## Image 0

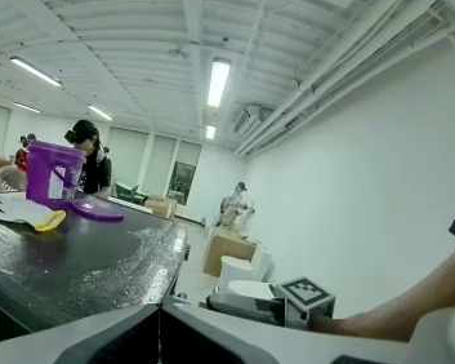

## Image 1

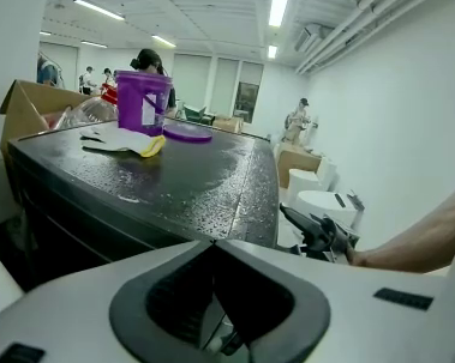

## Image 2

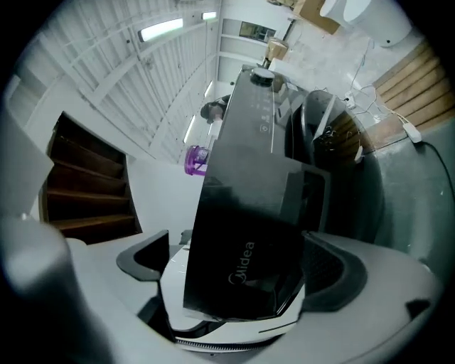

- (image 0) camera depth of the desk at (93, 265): 21.5 cm
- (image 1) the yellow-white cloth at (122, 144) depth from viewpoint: 33.5 cm
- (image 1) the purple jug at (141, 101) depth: 40.6 cm
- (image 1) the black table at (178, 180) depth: 28.4 cm
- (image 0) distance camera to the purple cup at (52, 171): 34.2 cm
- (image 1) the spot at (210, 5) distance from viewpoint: 233.4 cm
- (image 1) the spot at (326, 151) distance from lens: 303.9 cm
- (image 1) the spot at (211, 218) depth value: 21.9 cm
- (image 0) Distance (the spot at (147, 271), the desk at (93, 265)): 8.6 cm
